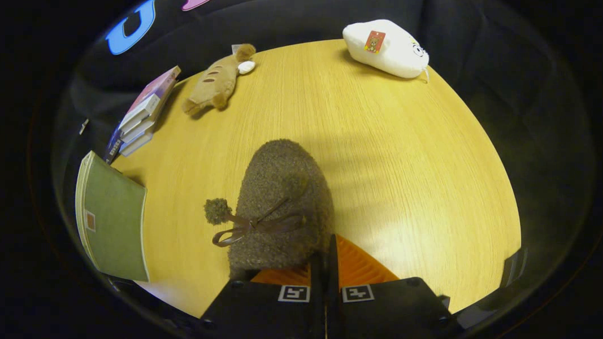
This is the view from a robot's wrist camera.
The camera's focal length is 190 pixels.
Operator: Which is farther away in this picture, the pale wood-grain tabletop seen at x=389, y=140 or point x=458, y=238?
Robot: the pale wood-grain tabletop seen at x=389, y=140
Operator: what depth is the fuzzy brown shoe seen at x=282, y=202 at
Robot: 13.1cm
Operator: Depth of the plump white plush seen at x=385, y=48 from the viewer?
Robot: 24.0cm
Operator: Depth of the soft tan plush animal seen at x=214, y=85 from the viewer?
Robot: 32.9cm
